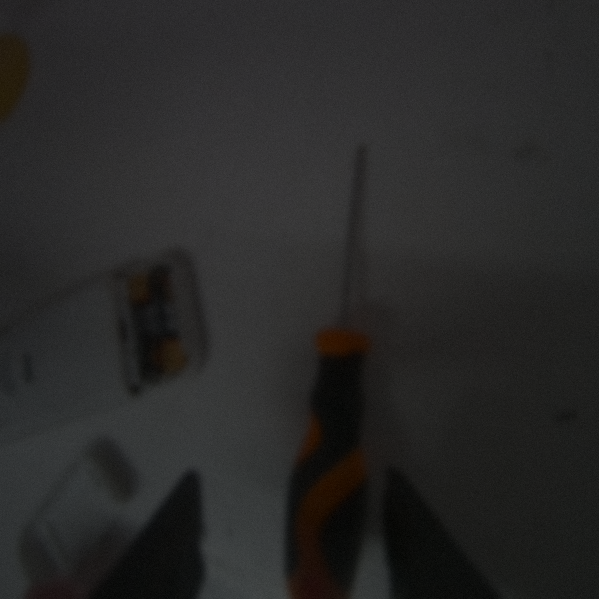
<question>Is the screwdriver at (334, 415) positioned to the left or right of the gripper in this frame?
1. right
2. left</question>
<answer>1</answer>
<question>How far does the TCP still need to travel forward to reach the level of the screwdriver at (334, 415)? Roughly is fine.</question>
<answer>2 cm</answer>
